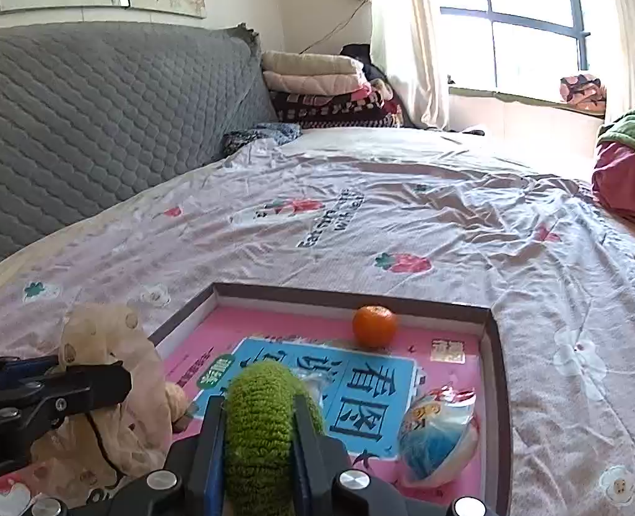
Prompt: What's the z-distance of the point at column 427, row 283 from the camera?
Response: Roughly 45.3 centimetres.

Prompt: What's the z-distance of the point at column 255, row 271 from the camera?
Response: Roughly 50.3 centimetres.

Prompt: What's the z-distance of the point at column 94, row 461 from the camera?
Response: Roughly 13.0 centimetres.

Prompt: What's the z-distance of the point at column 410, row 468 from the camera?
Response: Roughly 18.1 centimetres.

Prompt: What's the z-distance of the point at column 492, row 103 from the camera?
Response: Roughly 244.9 centimetres.

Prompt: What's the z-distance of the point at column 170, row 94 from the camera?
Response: Roughly 114.1 centimetres.

